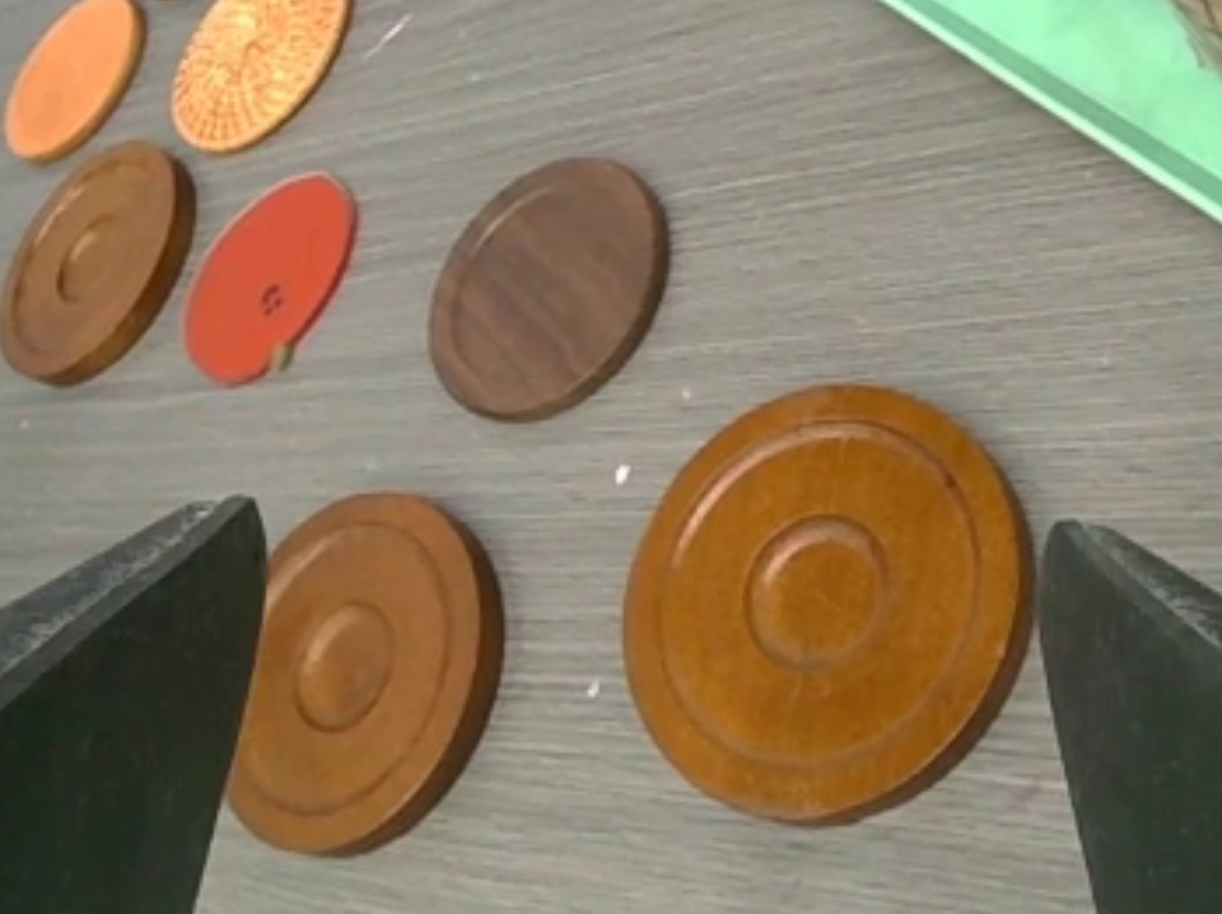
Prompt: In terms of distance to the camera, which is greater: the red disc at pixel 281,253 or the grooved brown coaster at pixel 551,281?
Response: I think the red disc.

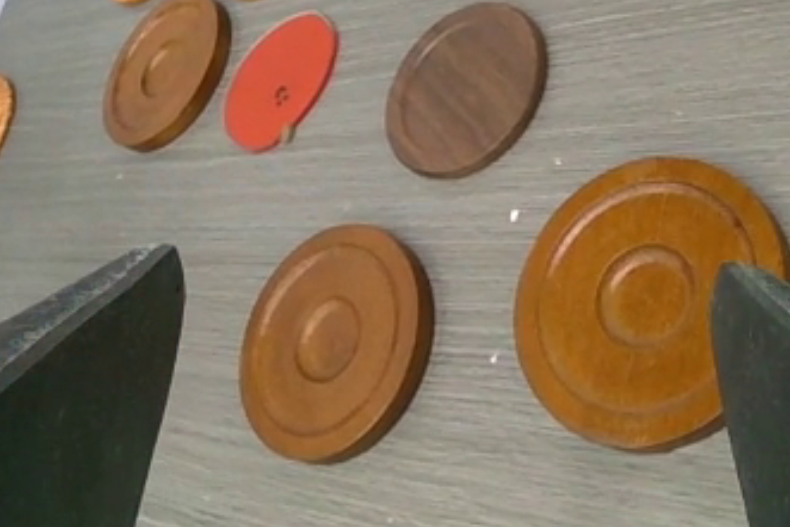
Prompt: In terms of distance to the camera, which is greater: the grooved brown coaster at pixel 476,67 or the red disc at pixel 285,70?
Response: I think the red disc.

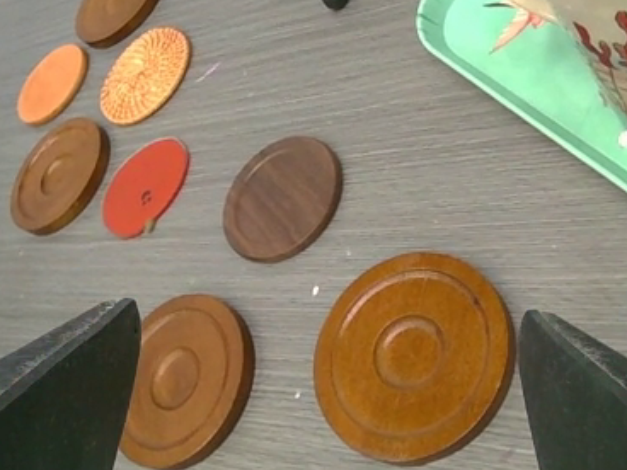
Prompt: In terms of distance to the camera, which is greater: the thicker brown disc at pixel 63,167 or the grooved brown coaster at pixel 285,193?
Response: I think the thicker brown disc.

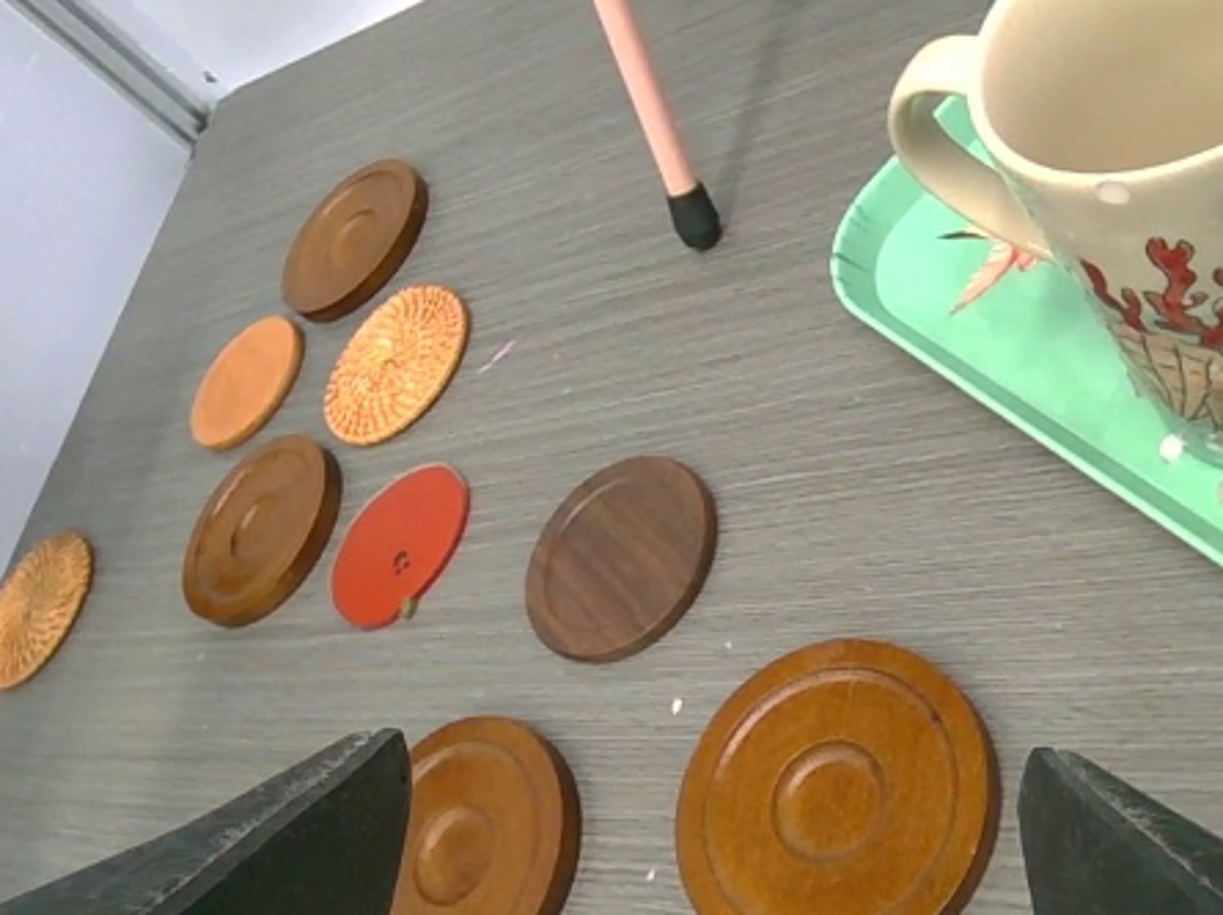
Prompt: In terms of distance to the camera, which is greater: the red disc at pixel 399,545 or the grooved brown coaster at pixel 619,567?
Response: I think the red disc.

